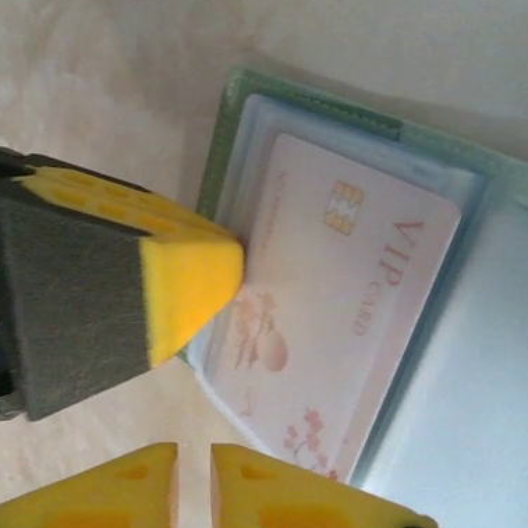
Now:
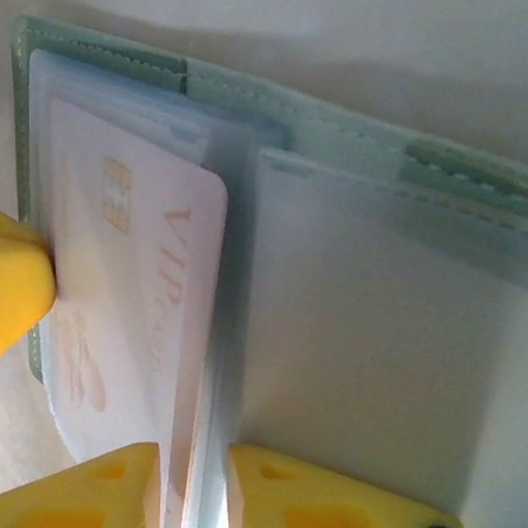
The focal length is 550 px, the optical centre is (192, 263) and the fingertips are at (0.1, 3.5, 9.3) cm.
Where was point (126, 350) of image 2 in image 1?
[322, 322]
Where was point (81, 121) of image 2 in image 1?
[311, 153]
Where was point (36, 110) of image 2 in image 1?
[248, 139]
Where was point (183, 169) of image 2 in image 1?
[421, 195]
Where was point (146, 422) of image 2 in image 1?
[333, 377]
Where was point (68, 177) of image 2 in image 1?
[285, 191]
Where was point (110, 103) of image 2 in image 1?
[346, 144]
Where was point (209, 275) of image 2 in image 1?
[434, 267]
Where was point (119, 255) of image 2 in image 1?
[334, 250]
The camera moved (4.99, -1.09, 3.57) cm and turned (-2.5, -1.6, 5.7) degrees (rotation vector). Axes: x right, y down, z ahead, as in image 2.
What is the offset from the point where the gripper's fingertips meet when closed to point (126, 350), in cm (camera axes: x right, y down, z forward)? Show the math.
Same point in image 1: (322, 322)
Lens distortion: small
With the camera's turn undone = (322, 322) rotated by (2.5, 1.6, -5.7) degrees = (342, 284)
Parallax in x = 342 − 126 = 216 px
Pixels from centre = 342 − 192 = 150 px
Depth = (focal length × move right − pixels from centre × move ahead) ÷ parallax = (550 × 4.99 − 150 × 3.57) ÷ 216 = (2744.5 − 535.5) ÷ 216 = 2209 ÷ 216 = 10.2 cm
Right of the camera = (x − centre x) × depth ÷ focal length = (126 − 192) × 10.2 ÷ 550 = -1.2 cm
Down from the camera = (y − centre y) × depth ÷ focal length = (350 − 263) × 10.2 ÷ 550 = 1.6 cm
From the fingertips = (right, down, depth) − fingertips = (-1.2, 1.6, 10.2) − (0.1, 3.5, 9.3) = (-1.3, -1.9, 0.9) cm
Between the fingers? no
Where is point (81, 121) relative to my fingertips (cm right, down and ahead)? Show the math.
Same point in image 1: (311, 153)
Lens distortion: small
With the camera's turn undone = (311, 153) rotated by (2.5, 1.6, -5.7) degrees = (316, 115)
Parallax in x = 316 − 81 = 235 px
Pixels from centre = 316 − 192 = 124 px
Depth = (focal length × move right − pixels from centre × move ahead) ÷ parallax = (550 × 4.99 − 124 × 3.57) ÷ 235 = (2744.5 − 442.68) ÷ 235 = 2301.82 ÷ 235 = 9.8 cm
Right of the camera = (x − centre x) × depth ÷ focal length = (81 − 192) × 9.8 ÷ 550 = -2.0 cm
Down from the camera = (y − centre y) × depth ÷ focal length = (121 − 263) × 9.8 ÷ 550 = -2.5 cm
From the fingertips = (right, down, depth) − fingertips = (-2.0, -2.5, 9.8) − (0.1, 3.5, 9.3) = (-2.1, -6.0, 0.5) cm
Between the fingers? no
